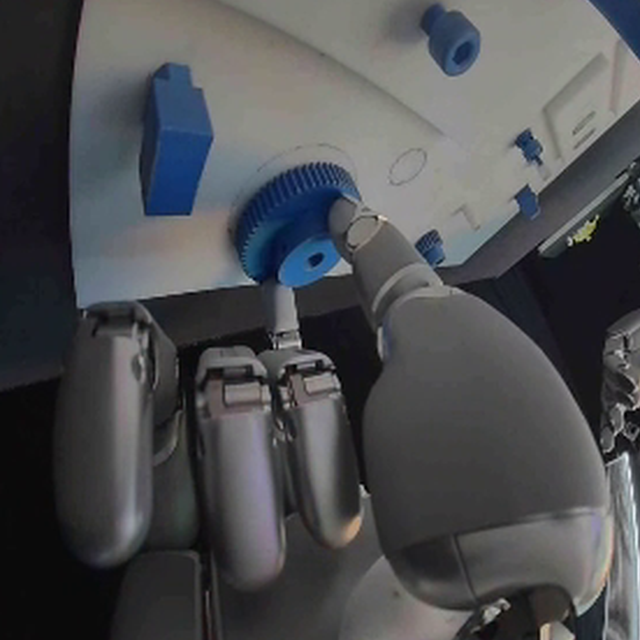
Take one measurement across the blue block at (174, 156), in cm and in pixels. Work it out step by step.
Real size ~ 3.0 cm
Edge pixels: (167, 214), (186, 67)
Size in pixels = sqrt((186 - 167)**2 + (214 - 67)**2) = 148 px
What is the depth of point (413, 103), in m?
0.099
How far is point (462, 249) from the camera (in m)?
0.355
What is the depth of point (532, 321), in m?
2.351
